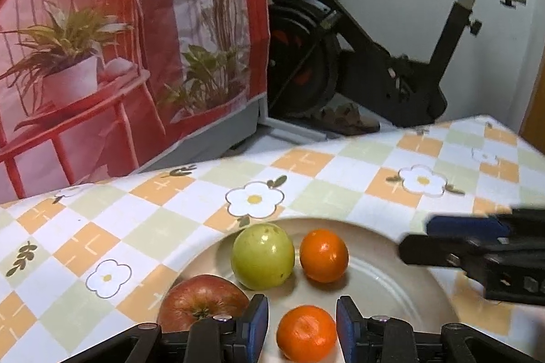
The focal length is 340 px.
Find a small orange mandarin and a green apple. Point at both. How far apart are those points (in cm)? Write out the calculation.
Small orange mandarin: at (323, 252), depth ≈ 23.6 cm
Green apple: at (262, 255), depth ≈ 22.3 cm
Offset in the image plane ≈ 4.1 cm
Depth offset = 23.6 - 22.3 = 1.3 cm
Straight-line distance = √(offset in the image plane² + depth offset²) = √(4.1² + 1.3²) = 4.3 cm
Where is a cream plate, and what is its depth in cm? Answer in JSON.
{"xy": [382, 285], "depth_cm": 24.7}
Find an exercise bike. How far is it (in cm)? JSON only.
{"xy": [311, 68], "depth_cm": 118.4}
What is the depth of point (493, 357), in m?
0.07
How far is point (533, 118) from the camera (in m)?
0.63
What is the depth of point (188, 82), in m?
0.89
